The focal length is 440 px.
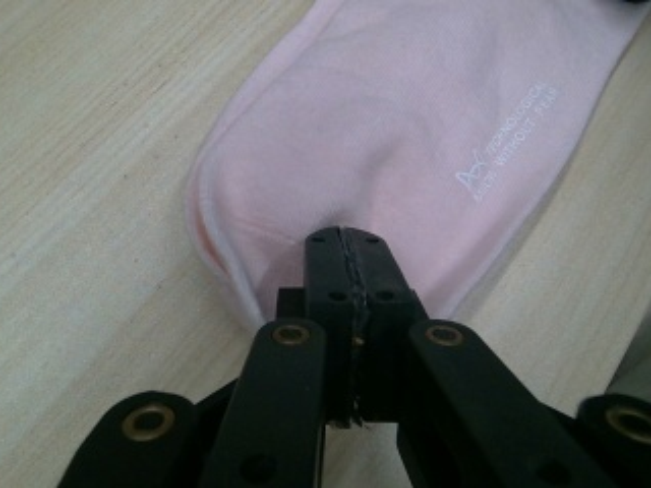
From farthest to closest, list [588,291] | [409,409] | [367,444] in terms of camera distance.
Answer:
[588,291], [367,444], [409,409]

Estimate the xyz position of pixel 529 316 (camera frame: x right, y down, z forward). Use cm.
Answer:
(5.5, 1.9, 12.1)

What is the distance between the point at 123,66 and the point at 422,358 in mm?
116

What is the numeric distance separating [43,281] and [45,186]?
2.6cm

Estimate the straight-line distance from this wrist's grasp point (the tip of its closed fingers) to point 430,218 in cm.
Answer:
2.9

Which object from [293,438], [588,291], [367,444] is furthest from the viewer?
[588,291]

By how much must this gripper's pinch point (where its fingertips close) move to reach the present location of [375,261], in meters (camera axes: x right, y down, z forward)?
(0.006, -0.004, -0.023)

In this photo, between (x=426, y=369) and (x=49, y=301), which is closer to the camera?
(x=426, y=369)

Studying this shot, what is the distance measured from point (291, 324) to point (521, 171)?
9.2cm

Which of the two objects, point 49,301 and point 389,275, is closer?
point 389,275

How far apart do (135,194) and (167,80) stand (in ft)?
0.118

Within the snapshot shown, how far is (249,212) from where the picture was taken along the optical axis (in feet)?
0.314

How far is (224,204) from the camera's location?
0.345ft

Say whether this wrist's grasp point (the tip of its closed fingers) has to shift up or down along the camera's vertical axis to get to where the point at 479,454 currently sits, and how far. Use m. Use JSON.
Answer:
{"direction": "down", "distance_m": 0.018}

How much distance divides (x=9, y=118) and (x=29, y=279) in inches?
1.84

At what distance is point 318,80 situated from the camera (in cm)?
12.9

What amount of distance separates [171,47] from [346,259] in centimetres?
8.7

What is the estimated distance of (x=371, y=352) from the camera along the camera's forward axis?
0.082m

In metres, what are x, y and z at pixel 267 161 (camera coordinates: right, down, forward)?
(-0.014, -0.020, 0.107)

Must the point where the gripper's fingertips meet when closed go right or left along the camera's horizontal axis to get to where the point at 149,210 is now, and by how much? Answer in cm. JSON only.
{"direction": "left", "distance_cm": 5.1}

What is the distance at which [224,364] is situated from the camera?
10.8cm

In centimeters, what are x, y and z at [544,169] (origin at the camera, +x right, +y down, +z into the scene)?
(6.4, -2.2, 13.3)

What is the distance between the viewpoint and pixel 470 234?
125 mm

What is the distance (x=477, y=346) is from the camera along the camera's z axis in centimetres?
7.2

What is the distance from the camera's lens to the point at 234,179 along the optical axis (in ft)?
0.349

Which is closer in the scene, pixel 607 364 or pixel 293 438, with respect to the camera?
pixel 293 438

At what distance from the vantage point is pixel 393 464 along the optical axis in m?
0.107
